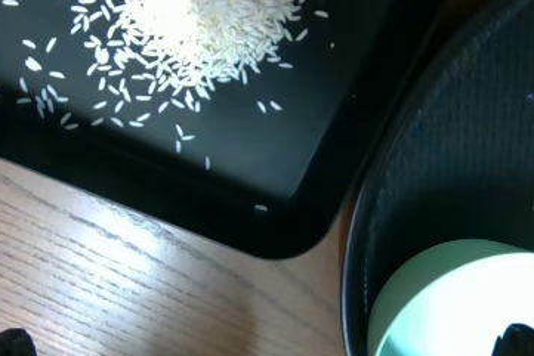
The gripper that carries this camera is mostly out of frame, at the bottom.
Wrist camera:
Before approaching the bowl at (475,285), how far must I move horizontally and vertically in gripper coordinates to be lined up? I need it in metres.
right by 0.111 metres, down by 0.089 metres
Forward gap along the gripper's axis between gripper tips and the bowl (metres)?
0.133 metres
